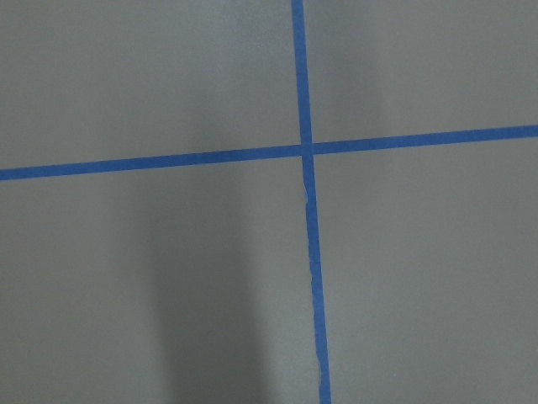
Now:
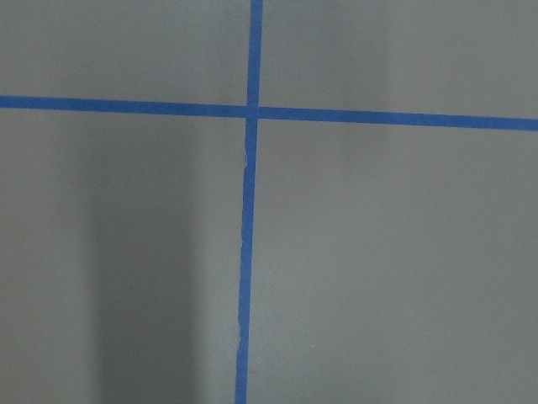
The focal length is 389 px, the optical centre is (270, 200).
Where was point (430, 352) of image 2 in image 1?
[520, 371]
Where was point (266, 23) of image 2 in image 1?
[310, 65]
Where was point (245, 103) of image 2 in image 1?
[299, 142]
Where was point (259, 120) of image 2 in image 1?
[314, 156]
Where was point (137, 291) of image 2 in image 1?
[215, 335]
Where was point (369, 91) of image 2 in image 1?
[419, 114]
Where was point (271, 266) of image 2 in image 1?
[343, 297]
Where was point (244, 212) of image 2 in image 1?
[310, 247]
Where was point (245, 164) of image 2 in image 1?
[305, 200]
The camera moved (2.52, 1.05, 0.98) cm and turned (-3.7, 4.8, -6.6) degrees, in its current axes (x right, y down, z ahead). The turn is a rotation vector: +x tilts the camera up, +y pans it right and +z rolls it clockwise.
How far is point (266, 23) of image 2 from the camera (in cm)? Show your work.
In image 1: (310, 65)
Lens distortion: small
With the camera's turn undone = (310, 65) rotated by (3.7, -4.8, 6.6) degrees = (295, 41)
Parallax in x = 295 - 266 = 29 px
Pixels from centre = 295 - 270 = 25 px
Depth = (focal length · move right - pixels from centre · move ahead) / parallax = (389 · 2.52 - 25 · 0.98) / 29 = (980.28 - 24.5) / 29 = 955.78 / 29 = 33.0 cm
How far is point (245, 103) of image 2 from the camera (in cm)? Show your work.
In image 1: (299, 142)
Lens distortion: small
With the camera's turn undone = (299, 142) rotated by (3.7, -4.8, 6.6) degrees = (275, 118)
Parallax in x = 275 - 245 = 30 px
Pixels from centre = 275 - 270 = 5 px
Depth = (focal length · move right - pixels from centre · move ahead) / parallax = (389 · 2.52 - 5 · 0.98) / 30 = (980.28 - 4.9) / 30 = 975.38 / 30 = 32.5 cm
